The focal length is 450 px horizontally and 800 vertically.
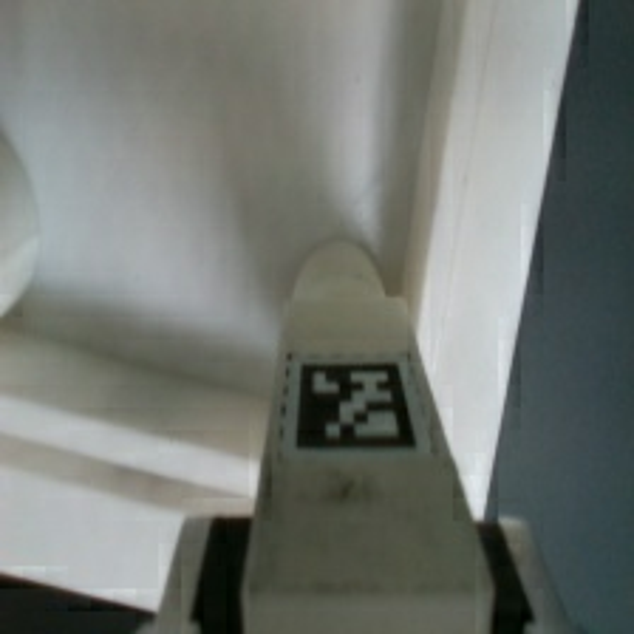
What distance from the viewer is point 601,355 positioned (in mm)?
158

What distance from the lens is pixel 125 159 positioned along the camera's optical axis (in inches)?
5.59

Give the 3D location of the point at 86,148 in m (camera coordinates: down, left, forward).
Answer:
(-0.029, 0.074, 0.141)

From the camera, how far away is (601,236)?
0.15 meters

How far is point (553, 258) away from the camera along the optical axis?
15.1cm

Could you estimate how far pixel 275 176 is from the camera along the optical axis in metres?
0.14

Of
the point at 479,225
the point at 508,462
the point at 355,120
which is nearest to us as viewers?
the point at 479,225

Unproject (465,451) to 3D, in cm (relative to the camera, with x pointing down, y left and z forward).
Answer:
(2.3, -4.2, 13.1)

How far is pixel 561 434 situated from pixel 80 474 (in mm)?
160

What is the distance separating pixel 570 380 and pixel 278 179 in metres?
0.11

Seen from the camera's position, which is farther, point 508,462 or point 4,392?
point 508,462

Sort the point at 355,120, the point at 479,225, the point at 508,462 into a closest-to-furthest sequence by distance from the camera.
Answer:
the point at 479,225
the point at 355,120
the point at 508,462

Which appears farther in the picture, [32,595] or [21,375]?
[32,595]

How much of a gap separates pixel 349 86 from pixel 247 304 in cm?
5.2

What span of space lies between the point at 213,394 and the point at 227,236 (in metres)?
0.03

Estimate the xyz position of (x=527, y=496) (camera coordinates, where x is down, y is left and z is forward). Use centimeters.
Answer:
(3.8, -7.6, 16.6)

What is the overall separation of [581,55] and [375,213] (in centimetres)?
7.0

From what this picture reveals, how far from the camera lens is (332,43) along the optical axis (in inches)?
5.41

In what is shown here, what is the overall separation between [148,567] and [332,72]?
102 millimetres

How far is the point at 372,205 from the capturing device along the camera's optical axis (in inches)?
5.73

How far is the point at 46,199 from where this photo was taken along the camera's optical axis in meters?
0.14

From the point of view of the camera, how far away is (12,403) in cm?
13.0

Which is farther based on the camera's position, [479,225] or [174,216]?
[174,216]
